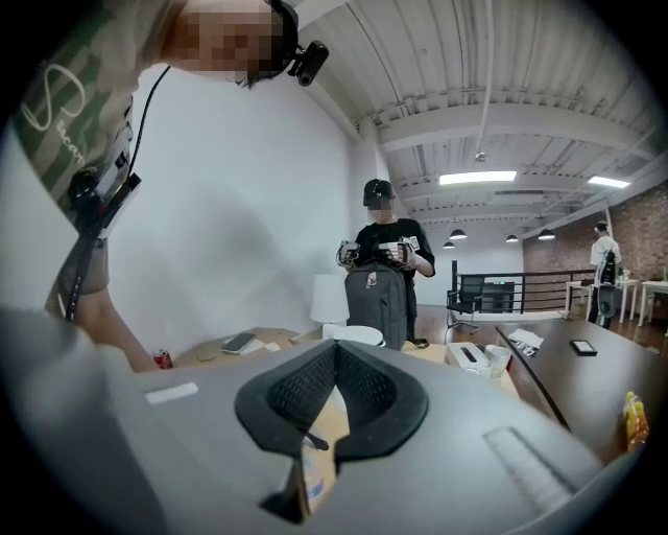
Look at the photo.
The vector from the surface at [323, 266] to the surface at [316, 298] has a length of 48 centimetres.
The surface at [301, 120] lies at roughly 86 centimetres from the camera.
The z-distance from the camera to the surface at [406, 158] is 224 centimetres.
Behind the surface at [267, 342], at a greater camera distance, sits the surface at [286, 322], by 28 centimetres.
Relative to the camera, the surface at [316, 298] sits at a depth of 58 centimetres.
